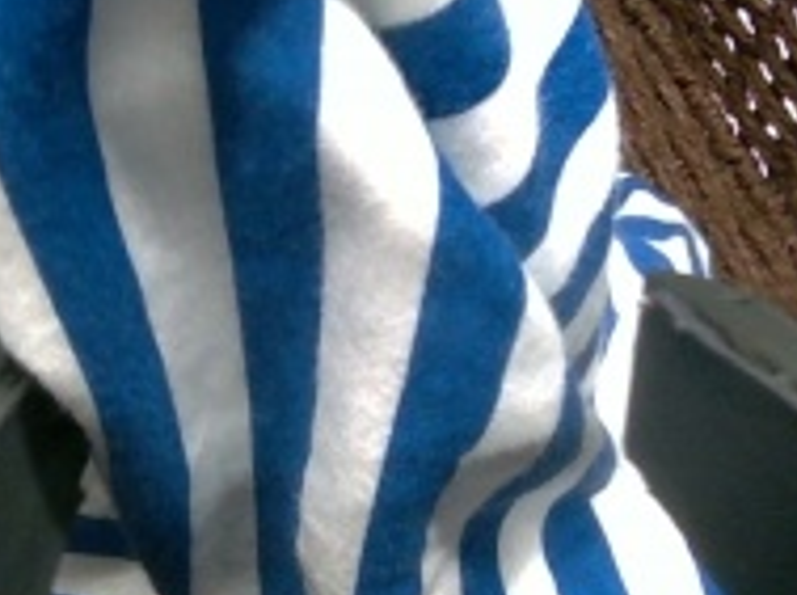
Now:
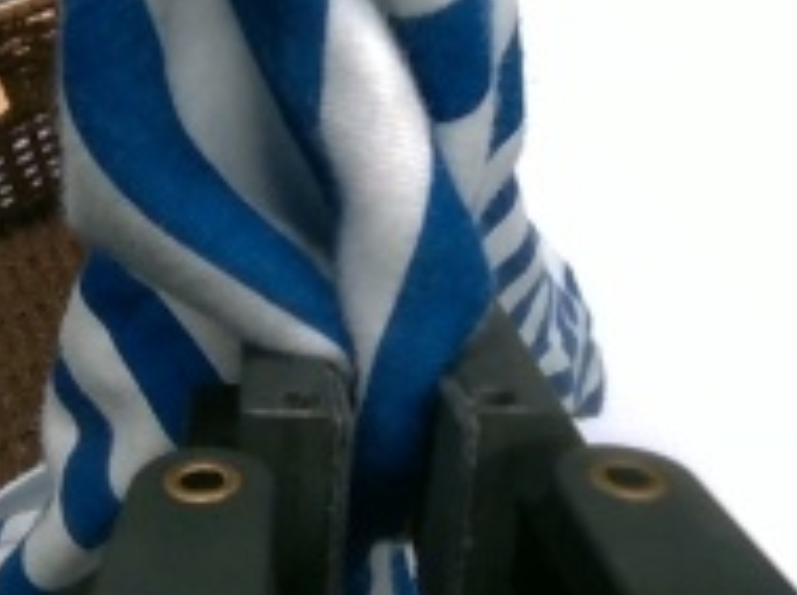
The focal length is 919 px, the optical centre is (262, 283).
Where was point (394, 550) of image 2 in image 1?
moved
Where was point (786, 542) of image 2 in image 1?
out of view
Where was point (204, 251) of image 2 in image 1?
moved
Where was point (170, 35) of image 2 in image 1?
moved
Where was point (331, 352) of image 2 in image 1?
moved
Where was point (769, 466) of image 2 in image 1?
out of view
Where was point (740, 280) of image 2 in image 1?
out of view
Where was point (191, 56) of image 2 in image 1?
moved
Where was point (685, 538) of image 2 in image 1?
on the gripper
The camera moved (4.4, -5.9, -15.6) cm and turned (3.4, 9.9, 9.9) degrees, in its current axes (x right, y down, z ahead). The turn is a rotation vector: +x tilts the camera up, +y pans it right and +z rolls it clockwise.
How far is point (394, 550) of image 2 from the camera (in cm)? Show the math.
Same point in image 1: it moved, so can't triangulate
Depth by eye ≈ 9.4 cm
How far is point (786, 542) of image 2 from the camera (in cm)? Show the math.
Same point in image 1: out of view, so can't triangulate
Depth by eye ≈ 36.6 cm
